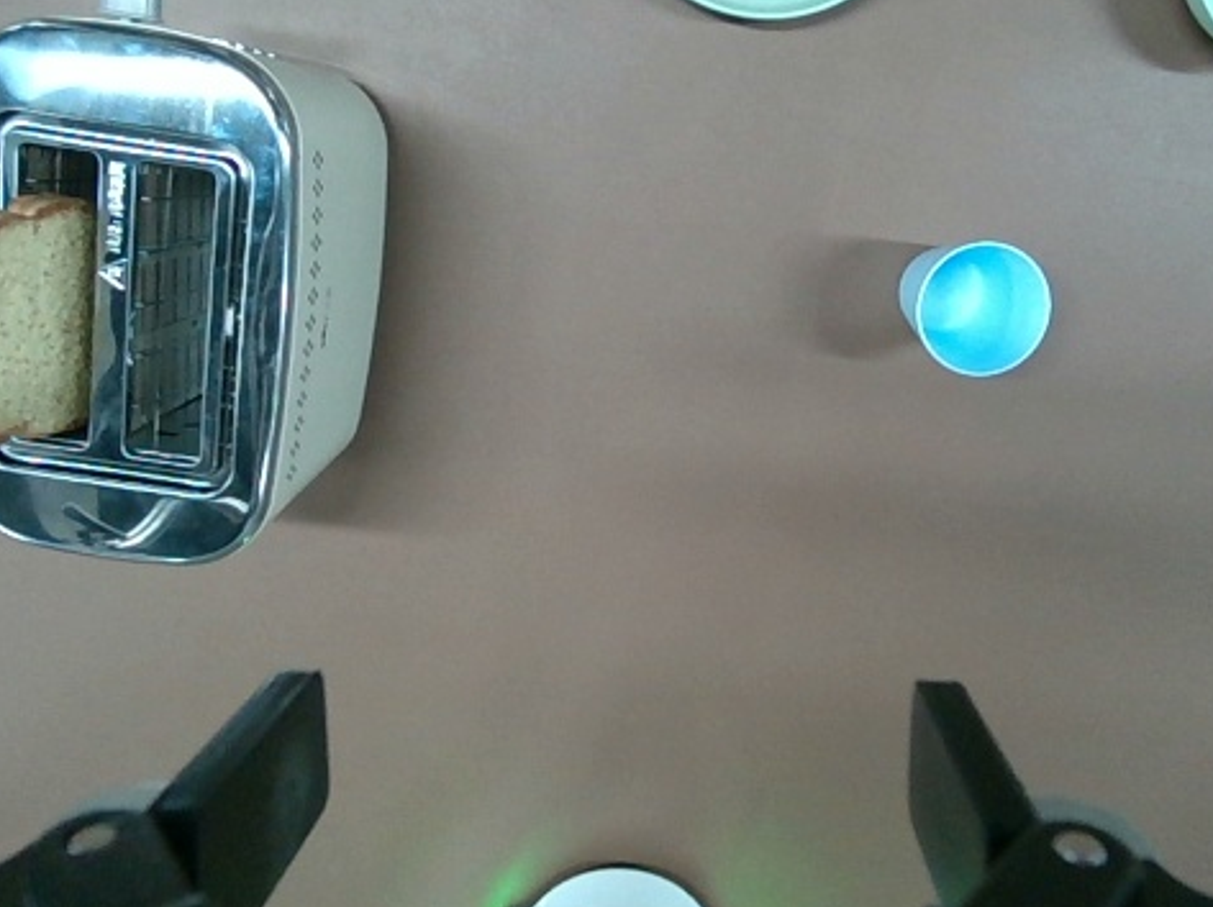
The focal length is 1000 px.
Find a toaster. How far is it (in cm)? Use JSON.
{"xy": [232, 162], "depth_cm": 44.1}
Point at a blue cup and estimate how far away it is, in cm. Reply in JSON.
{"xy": [973, 298], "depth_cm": 62.2}
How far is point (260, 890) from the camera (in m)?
0.13
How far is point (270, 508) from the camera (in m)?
0.49
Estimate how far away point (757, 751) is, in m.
0.71
